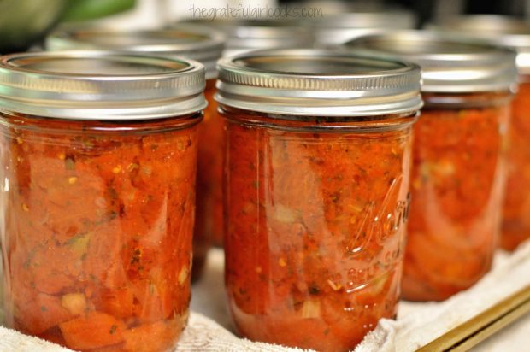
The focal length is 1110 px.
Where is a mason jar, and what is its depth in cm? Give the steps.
Location: (454, 159)
Edge pixels: (446, 297), (454, 41)
Apparent span = sqrt((454 - 446)^2 + (297 - 41)^2) = 256 px
Real span ≈ 13.0 cm
Depth = focal length * real span / apparent span = 1110 * 13.0 / 256 = 56.4 cm
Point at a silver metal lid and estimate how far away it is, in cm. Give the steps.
Location: (318, 84)
Edge pixels: (219, 79), (419, 87)
Apparent span = sqrt((419 - 219)^2 + (87 - 79)^2) = 200 px
Real span ≈ 8.6 cm
Depth = focal length * real span / apparent span = 1110 * 8.6 / 200 = 47.7 cm
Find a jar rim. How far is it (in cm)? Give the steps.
Location: (146, 42)
Edge pixels: (49, 37), (223, 47)
Apparent span = sqrt((223 - 49)^2 + (47 - 37)^2) = 174 px
Real span ≈ 9.2 cm
Depth = focal length * real span / apparent span = 1110 * 9.2 / 174 = 58.7 cm
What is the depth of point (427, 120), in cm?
54.7
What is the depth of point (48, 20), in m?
0.622
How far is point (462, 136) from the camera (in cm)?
55.2
